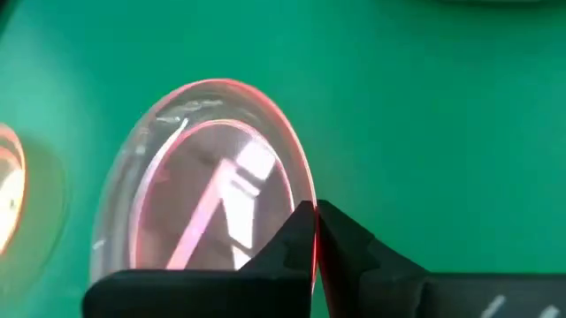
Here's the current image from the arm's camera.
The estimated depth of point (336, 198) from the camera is 15.7 cm.
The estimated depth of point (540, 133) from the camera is 14.5 cm.
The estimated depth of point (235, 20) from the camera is 22.3 cm.
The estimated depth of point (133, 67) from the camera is 23.1 cm.
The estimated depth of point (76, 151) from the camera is 21.3 cm.
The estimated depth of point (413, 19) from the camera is 18.7 cm.
